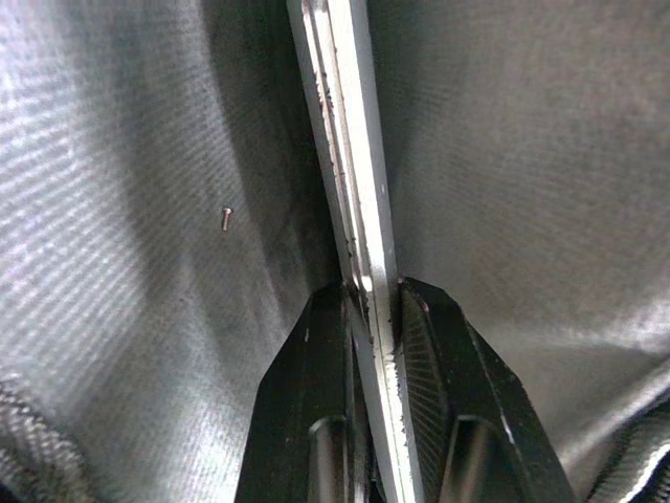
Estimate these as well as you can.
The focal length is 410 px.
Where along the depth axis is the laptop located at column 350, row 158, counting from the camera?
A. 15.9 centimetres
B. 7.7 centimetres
B.

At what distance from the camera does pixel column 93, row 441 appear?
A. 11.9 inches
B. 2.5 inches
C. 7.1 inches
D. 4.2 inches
B.

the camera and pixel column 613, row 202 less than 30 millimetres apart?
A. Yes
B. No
B.

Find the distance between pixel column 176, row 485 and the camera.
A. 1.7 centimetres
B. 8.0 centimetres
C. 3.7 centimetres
B.

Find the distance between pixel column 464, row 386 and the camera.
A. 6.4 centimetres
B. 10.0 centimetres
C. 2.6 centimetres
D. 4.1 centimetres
A.

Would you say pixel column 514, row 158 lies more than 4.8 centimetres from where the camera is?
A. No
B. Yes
B.

